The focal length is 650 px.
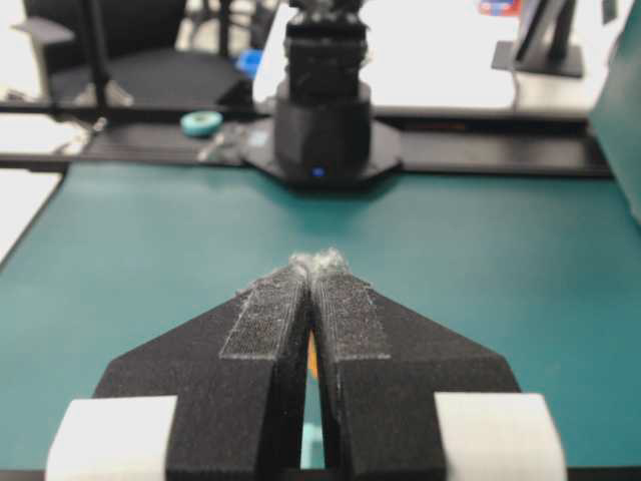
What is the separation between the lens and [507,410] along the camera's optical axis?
0.078 m

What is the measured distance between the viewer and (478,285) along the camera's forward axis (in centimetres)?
63.6

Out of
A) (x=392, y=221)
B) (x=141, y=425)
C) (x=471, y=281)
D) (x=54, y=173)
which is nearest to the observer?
(x=141, y=425)

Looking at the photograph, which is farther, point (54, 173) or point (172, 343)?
point (54, 173)

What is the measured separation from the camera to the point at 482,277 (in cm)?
64.7

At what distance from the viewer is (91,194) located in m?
0.762

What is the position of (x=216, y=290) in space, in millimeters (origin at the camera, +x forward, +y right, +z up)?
(614, -94, -38)

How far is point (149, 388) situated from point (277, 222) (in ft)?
2.105

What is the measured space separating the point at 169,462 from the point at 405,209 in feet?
2.265

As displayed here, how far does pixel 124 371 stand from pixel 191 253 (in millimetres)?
591

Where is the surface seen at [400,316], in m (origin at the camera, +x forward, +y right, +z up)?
(0.111, 0.014, -0.011)

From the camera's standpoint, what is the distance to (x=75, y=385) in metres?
0.507

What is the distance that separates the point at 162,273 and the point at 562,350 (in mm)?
375

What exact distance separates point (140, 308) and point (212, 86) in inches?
42.94

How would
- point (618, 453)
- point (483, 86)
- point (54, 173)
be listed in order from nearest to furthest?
point (618, 453) < point (54, 173) < point (483, 86)

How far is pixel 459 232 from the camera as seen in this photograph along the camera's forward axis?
71.4cm

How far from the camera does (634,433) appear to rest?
489mm

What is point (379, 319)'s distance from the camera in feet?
0.357

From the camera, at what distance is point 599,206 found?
77.4 cm

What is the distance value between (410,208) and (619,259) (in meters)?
0.228

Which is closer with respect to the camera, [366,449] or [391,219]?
[366,449]

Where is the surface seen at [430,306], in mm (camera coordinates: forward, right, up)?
(606, 106, -53)

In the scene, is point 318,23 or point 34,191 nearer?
point 318,23
